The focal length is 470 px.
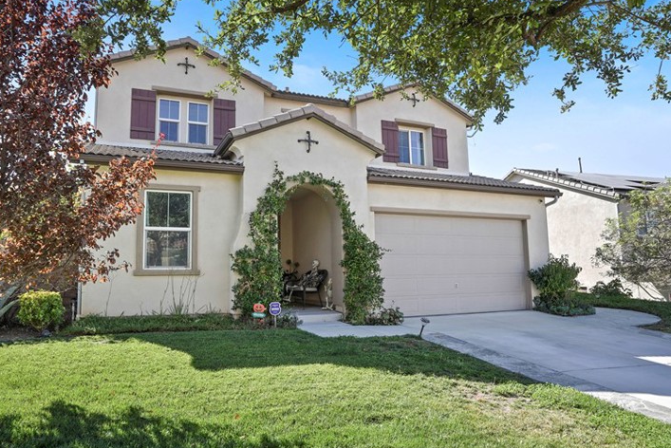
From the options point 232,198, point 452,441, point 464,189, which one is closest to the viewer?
point 452,441

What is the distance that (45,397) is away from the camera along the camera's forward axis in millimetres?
4785

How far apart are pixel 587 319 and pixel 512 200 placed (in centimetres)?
377

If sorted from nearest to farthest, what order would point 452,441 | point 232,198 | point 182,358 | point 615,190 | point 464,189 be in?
point 452,441 < point 182,358 < point 232,198 < point 464,189 < point 615,190

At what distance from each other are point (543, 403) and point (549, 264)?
909cm

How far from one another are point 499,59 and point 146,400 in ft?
18.9

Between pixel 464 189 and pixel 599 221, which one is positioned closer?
pixel 464 189

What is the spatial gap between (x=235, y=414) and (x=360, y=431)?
1241 millimetres

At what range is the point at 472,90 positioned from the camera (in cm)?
697

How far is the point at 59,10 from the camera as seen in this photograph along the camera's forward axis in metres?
4.60

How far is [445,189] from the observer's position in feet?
42.7

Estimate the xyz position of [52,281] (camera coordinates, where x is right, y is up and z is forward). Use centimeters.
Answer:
(-304, -62, 477)

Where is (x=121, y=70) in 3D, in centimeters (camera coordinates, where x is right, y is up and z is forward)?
(-594, 425, 1247)

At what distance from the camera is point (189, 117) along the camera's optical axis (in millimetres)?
13218

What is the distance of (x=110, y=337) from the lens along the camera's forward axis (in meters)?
8.08

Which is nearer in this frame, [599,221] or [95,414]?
[95,414]

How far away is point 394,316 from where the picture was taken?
1096 centimetres

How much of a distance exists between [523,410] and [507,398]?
44cm

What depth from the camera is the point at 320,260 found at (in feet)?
41.6

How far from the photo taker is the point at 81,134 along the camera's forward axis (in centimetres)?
476

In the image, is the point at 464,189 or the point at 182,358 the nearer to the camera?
the point at 182,358

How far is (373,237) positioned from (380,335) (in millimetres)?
3205

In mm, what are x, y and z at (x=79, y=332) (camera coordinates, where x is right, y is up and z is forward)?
(-4750, -2012, 8282)
